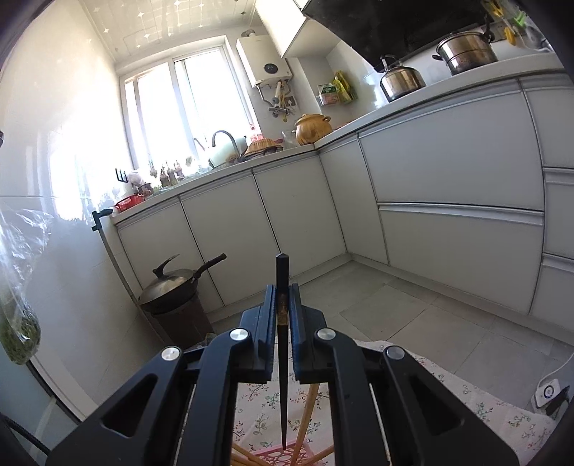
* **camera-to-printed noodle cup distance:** Not in frame
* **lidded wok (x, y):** x=170, y=287
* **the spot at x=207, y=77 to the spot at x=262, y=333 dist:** 86.7 inches
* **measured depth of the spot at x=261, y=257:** 47.0 inches
